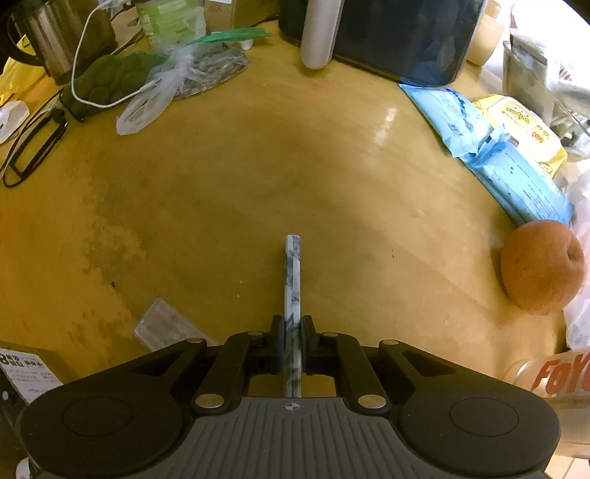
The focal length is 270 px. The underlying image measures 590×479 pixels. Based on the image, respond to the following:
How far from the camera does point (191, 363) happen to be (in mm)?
74

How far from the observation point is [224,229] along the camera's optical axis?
197 millimetres

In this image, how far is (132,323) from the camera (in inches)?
6.69

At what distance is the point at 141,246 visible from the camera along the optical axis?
0.627 ft

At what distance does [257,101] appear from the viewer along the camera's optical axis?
250 millimetres

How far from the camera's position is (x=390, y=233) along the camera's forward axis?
0.20 meters

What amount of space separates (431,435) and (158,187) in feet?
0.78

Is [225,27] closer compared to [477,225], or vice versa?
[477,225]

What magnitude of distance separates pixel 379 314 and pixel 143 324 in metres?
0.16

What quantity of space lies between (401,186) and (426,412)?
0.20m

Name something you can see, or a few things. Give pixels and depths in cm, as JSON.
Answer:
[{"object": "marbled stick", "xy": [292, 280], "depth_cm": 14.5}]

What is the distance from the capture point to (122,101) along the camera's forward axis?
25.4 cm

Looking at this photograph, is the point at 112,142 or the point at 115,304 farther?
the point at 112,142

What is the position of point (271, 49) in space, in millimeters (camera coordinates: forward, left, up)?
(295, 27, 276)

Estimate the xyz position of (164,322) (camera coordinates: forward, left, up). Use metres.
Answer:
(0.165, 0.084, -0.044)

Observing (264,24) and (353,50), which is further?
(264,24)

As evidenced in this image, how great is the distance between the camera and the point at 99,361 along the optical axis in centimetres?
15.8

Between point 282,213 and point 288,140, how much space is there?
0.07 m
